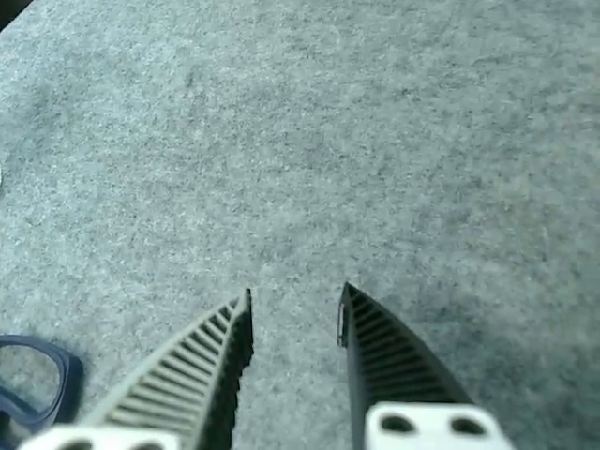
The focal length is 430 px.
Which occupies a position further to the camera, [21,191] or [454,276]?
[21,191]

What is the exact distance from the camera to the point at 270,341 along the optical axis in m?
0.151

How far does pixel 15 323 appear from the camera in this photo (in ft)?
0.584

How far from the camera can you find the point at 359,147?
0.171 m

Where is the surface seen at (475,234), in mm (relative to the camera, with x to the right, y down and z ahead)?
(64, 5, 149)

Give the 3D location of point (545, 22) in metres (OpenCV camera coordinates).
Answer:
(0.103, -0.080, 0.173)

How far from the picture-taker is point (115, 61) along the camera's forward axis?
0.221 m

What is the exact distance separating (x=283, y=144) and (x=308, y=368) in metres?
0.090

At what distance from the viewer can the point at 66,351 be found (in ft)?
0.539

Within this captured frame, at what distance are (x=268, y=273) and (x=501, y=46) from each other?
0.431 ft

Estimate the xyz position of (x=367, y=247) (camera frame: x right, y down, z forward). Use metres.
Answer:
(0.028, 0.010, 0.155)

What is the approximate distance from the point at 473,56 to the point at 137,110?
0.502ft

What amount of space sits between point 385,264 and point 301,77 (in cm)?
9.3

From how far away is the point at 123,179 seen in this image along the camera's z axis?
0.193m

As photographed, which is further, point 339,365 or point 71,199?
point 71,199

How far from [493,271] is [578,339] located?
1.22 inches

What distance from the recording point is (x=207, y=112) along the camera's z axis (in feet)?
0.643

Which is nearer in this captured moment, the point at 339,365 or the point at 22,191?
the point at 339,365

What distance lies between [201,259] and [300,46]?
108mm

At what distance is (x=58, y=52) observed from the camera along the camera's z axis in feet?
0.760

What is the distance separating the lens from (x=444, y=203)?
0.155 m
